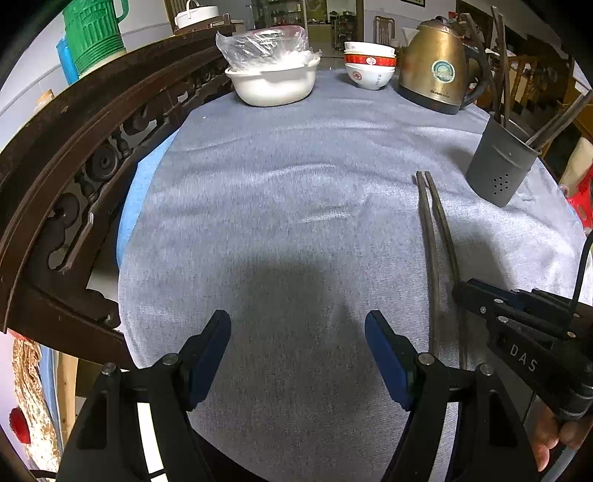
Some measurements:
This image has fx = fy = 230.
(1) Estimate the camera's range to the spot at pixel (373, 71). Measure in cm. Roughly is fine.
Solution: 34 cm
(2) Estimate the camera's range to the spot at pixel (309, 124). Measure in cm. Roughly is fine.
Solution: 30 cm
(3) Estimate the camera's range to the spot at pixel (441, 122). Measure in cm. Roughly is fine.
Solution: 31 cm
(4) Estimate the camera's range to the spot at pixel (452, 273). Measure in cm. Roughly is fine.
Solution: 17 cm
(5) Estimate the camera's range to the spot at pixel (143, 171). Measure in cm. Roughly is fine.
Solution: 27 cm
